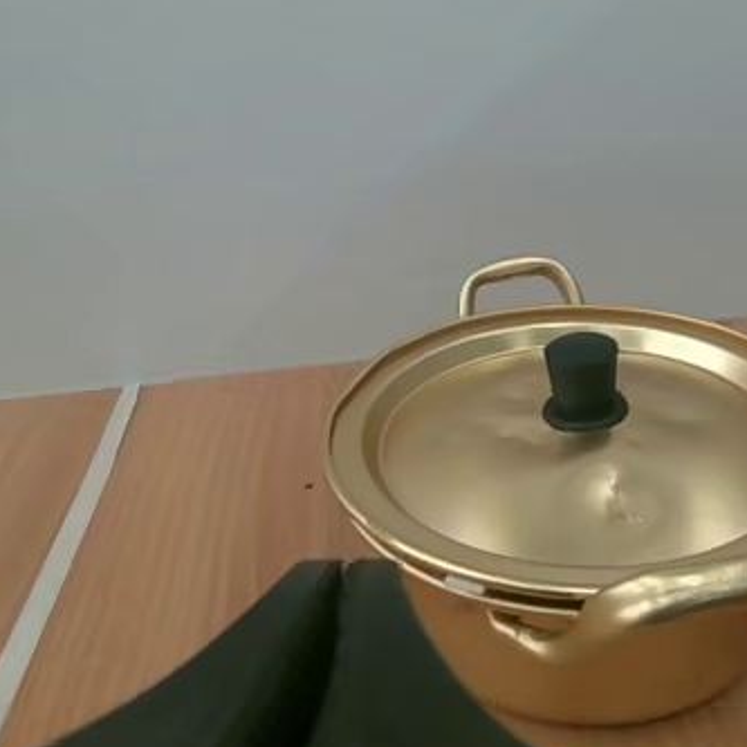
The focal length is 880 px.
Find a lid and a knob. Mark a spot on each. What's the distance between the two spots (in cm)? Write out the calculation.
Lid: pixel (550, 452), depth ≈ 26.8 cm
Knob: pixel (586, 404), depth ≈ 27.2 cm
Difference across the image ≈ 1.8 cm
Depth difference = 27.2 - 26.8 = 0.4 cm
Total distance = sqrt(difference across the image^2 + depth difference^2) = sqrt(1.8^2 + 0.4^2) = 1.8 cm
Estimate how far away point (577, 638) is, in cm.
20.9
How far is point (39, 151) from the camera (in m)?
0.423
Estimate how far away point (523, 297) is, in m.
0.483
